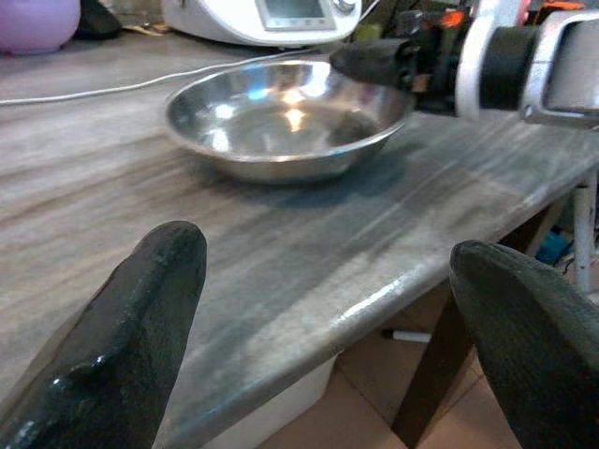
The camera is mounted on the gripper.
farther target (point x=413, y=86, point x=521, y=132) = Point x=521, y=132
farther target (point x=418, y=51, point x=539, y=33) = Point x=418, y=51
farther target (point x=214, y=350, point x=509, y=171) = Point x=509, y=171
depth to point x=301, y=151 = 24.7 centimeters
point-to-point distance point x=521, y=132–point x=418, y=51 = 14.1 centimeters
straight-line distance point x=509, y=171 to point x=301, y=151 = 14.0 centimeters
3D dist point x=539, y=33 to point x=413, y=86 = 7.0 centimeters
